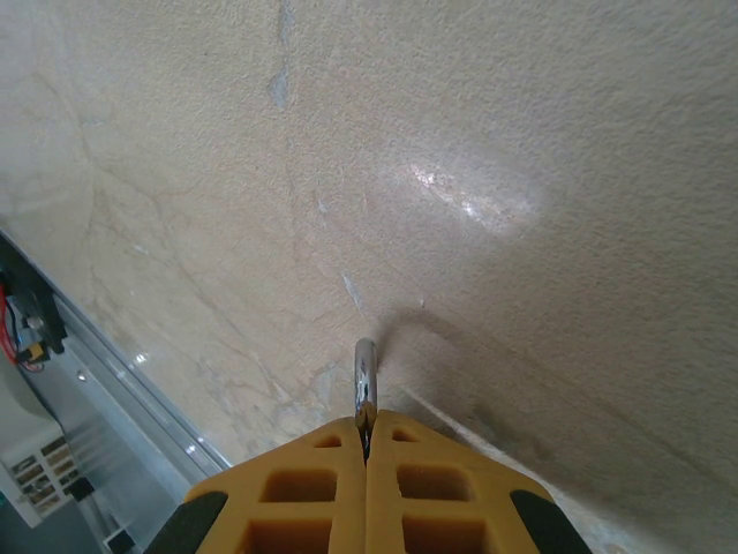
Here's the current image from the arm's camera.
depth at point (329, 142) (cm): 8.8
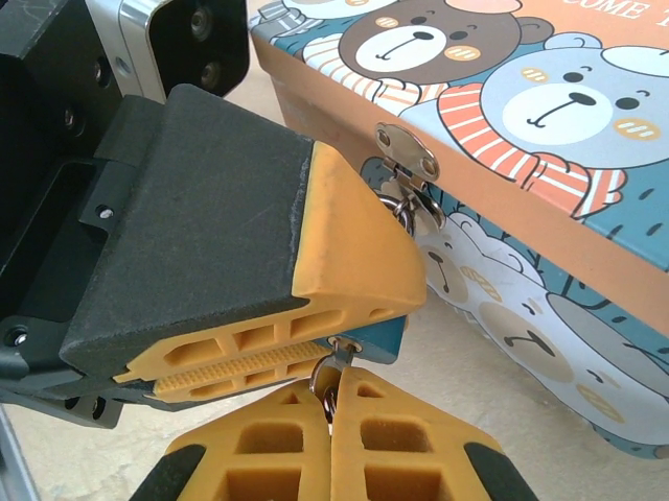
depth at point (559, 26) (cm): 11.6
